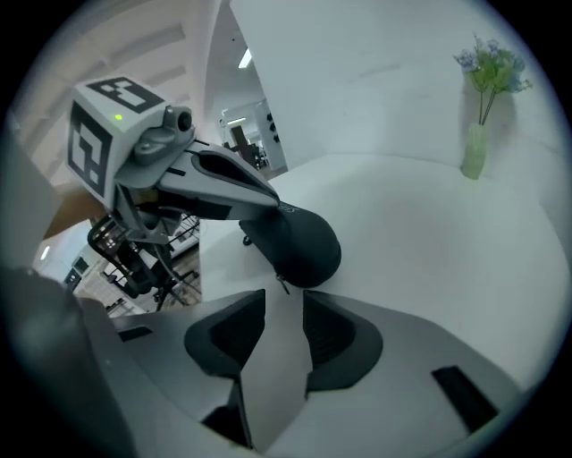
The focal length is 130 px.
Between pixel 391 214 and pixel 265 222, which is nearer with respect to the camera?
pixel 265 222

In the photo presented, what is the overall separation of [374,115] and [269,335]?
0.595 m

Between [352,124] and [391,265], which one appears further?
[352,124]

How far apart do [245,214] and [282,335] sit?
10.9 centimetres

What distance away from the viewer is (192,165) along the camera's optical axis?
0.283 ft

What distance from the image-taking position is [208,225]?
330 mm

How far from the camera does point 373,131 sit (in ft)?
1.187

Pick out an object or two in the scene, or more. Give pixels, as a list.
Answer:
- glasses case (299, 247)

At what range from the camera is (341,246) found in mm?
164

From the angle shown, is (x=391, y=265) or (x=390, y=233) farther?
(x=390, y=233)

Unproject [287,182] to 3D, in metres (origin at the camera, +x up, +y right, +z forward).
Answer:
(0.133, 0.004, 0.411)

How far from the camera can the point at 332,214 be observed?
0.223 metres

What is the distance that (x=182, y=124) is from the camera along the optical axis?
0.259 ft

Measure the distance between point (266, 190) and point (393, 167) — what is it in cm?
36.8

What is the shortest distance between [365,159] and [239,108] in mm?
4610

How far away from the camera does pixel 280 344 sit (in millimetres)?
90

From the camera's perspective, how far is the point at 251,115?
340.0 cm

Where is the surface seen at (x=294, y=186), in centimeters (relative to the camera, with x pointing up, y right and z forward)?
(10.9, 2.4, 36.8)
